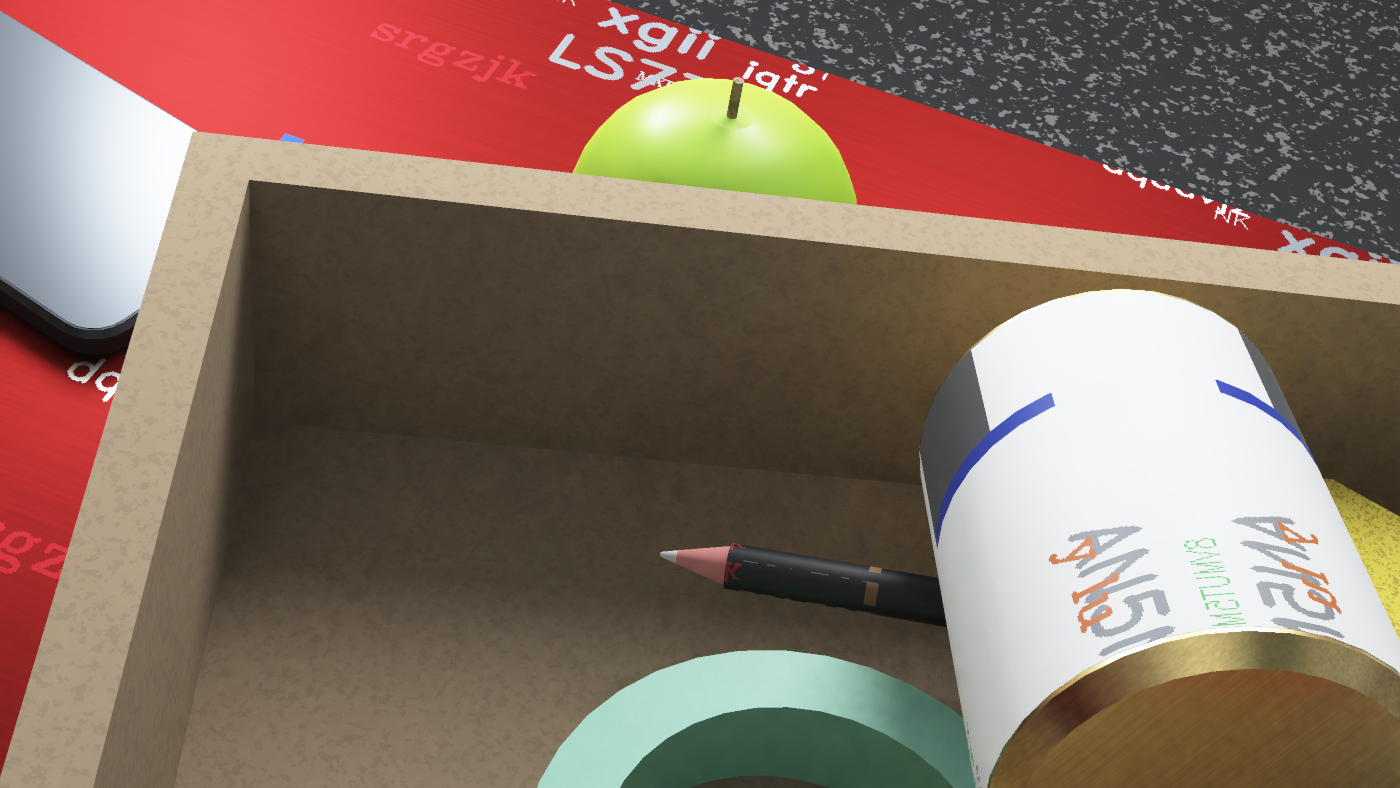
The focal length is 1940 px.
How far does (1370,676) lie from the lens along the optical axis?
0.294m

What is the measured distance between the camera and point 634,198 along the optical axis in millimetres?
413

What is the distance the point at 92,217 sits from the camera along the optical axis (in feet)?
1.584

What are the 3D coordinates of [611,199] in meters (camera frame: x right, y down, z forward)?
(-0.019, -0.041, 0.412)

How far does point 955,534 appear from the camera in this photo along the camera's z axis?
355mm

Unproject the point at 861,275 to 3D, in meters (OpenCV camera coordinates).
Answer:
(0.035, -0.026, 0.419)

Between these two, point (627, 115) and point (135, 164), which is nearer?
point (627, 115)

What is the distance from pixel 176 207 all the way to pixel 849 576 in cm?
15.6

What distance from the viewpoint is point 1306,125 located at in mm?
1888

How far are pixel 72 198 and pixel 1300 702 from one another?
32.9 centimetres

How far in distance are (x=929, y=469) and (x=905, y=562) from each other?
69 millimetres

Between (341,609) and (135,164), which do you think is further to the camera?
(135,164)

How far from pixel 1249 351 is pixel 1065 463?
0.061m

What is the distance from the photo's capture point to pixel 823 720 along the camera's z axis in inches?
15.20

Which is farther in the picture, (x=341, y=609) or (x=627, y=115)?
(x=627, y=115)

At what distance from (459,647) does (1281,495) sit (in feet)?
0.578

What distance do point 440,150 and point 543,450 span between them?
11.7 cm

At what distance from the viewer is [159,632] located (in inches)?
13.50

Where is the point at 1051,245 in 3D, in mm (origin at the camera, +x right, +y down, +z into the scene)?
(77, -32, 422)

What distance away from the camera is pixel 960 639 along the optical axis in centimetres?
34.0

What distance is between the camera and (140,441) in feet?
1.132

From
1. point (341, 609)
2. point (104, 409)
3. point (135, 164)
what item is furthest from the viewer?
point (135, 164)

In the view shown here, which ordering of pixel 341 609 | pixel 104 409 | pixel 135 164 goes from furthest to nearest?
pixel 135 164
pixel 104 409
pixel 341 609
